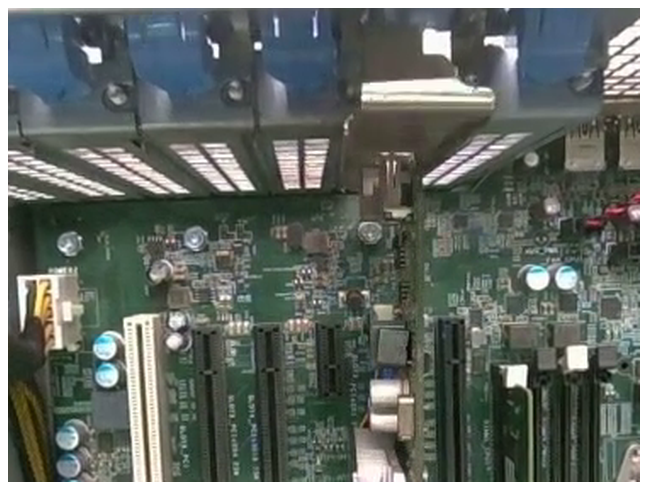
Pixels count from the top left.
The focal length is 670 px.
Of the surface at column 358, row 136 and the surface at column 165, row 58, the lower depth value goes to the surface at column 165, row 58.
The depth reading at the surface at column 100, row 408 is 8.6 inches.
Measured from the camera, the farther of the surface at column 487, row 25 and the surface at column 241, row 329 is the surface at column 241, row 329.
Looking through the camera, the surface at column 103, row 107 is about 4.7 inches away.
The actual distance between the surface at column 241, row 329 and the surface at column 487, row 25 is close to 5.5 inches.
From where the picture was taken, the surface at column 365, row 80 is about 4.6 inches away.
